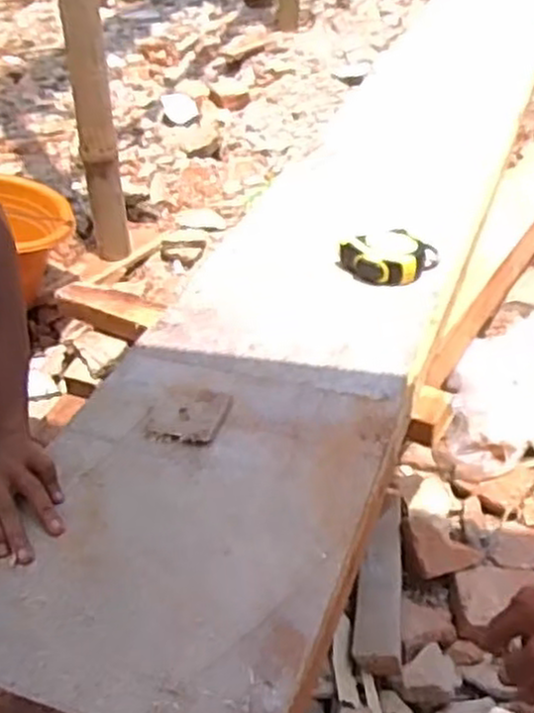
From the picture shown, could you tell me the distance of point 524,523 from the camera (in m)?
0.98

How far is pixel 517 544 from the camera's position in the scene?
3.167 feet

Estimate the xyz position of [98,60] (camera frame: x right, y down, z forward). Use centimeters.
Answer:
(-25.7, -44.9, 118.8)

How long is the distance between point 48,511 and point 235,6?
2.26 metres

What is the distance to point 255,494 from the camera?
2.328ft

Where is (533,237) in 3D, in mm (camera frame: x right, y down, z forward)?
(449, -200, 1308)

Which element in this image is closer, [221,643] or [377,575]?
[221,643]

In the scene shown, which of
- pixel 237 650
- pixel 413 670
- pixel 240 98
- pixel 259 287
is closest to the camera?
pixel 237 650

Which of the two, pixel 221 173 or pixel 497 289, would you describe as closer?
pixel 497 289

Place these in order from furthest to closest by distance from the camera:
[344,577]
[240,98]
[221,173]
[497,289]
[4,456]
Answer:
[240,98] → [221,173] → [497,289] → [4,456] → [344,577]

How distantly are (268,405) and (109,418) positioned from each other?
16.8 centimetres

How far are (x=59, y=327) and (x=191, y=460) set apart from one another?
0.62 metres

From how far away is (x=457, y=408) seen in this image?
3.443 feet

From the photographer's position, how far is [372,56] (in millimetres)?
2117

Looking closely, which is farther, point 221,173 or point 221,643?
point 221,173

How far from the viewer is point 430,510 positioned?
1.00 metres

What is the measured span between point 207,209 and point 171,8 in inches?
50.91

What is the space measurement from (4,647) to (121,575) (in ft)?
0.34

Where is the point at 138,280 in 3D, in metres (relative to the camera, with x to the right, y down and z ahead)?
(-0.230, -0.134, 1.376)

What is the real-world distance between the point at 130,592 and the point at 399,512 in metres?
0.43

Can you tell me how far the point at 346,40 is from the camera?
2259 mm

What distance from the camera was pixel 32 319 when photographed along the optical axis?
129.6 centimetres

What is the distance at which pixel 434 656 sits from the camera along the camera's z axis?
2.698ft
